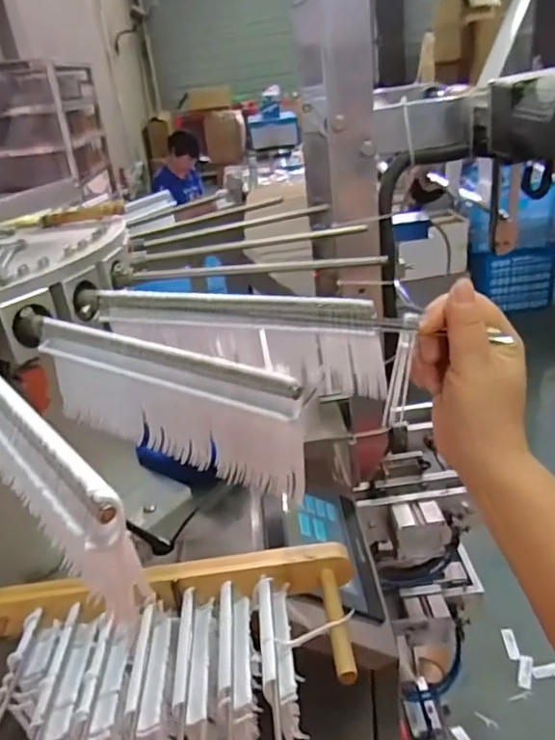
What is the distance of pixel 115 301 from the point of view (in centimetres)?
44.3

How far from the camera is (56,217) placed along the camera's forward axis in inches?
22.12

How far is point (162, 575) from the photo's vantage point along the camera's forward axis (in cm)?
42.6

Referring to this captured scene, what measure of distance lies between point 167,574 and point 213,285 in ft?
1.68

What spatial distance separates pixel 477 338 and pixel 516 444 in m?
0.07

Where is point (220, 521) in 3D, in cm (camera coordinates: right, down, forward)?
(-6.6, 17.4, 66.2)

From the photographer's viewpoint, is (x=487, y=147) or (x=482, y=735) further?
(x=482, y=735)

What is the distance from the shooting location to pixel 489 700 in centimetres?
139.5

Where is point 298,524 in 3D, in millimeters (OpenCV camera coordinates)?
(25, 185, 688)

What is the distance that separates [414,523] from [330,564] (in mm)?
470

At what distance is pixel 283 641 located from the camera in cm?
38.2

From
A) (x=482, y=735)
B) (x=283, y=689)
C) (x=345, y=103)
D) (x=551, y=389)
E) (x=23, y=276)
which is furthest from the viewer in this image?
(x=551, y=389)

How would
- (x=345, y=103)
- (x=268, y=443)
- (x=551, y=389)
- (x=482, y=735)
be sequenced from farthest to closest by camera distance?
(x=551, y=389) > (x=482, y=735) > (x=345, y=103) > (x=268, y=443)

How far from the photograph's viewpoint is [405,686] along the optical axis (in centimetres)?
113.5

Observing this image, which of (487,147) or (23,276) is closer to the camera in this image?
(23,276)

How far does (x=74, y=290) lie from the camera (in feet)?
1.44

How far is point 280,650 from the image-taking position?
375mm

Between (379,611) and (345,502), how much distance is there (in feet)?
0.56

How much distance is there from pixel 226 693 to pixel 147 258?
36.6 cm

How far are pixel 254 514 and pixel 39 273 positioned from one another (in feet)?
1.22

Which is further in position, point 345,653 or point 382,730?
point 382,730

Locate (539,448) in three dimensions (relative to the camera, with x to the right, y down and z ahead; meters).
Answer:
(1.221, 0.367, 2.689)

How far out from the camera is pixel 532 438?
271.0cm
